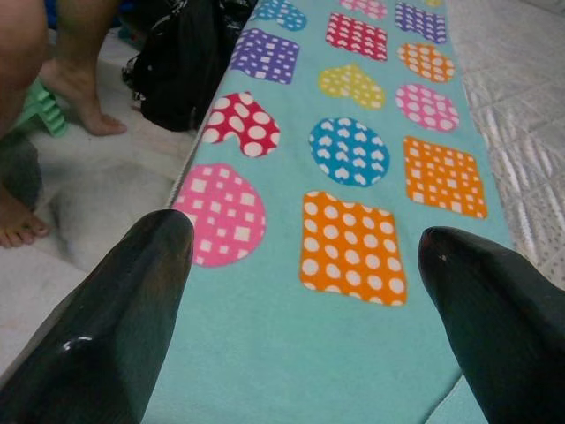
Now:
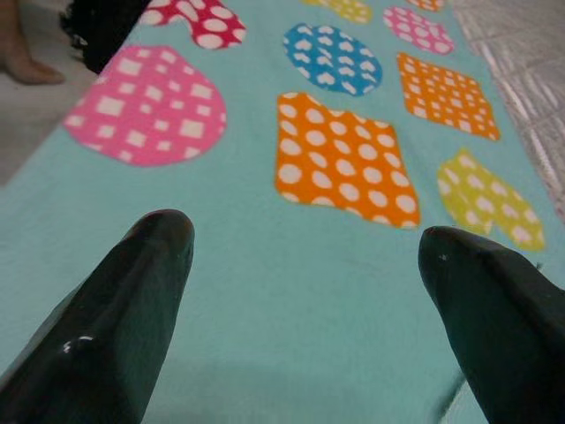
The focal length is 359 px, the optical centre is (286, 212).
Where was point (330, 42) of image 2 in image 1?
[347, 134]
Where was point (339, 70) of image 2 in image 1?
[353, 162]
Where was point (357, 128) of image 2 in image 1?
[364, 219]
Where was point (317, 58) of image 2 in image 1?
[335, 154]
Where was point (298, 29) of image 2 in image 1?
[322, 125]
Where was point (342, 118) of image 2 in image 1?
[352, 210]
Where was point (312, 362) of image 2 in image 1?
[320, 410]
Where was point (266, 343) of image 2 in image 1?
[290, 396]
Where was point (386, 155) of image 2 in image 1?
[385, 241]
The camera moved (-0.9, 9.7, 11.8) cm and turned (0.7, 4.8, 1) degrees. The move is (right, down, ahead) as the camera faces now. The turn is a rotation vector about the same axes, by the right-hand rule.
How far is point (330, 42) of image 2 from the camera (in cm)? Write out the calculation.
Match in image 1: (347, 134)
Lens distortion: small
With the camera's turn undone = (347, 134) rotated by (-0.7, -4.8, -1) degrees = (315, 139)
Parallax in y = 139 − 42 = 97 px
Pixels from centre = 139 − 212 = -73 px
Depth = (focal length × move down − pixels from centre × move ahead) / parallax = (359 × 9.7 − (-73) × 11.8) / 97 = (3482.3 − (-861.4)) / 97 = 4343.7 / 97 = 44.8 cm
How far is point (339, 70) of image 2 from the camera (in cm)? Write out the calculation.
Match in image 1: (353, 162)
Lens distortion: small
With the camera's turn undone = (353, 162) rotated by (-0.7, -4.8, -1) degrees = (321, 166)
Parallax in y = 166 − 70 = 96 px
Pixels from centre = 166 − 212 = -46 px
Depth = (focal length × move down − pixels from centre × move ahead) / parallax = (359 × 9.7 − (-46) × 11.8) / 96 = (3482.3 − (-542.8)) / 96 = 4025.1 / 96 = 41.9 cm
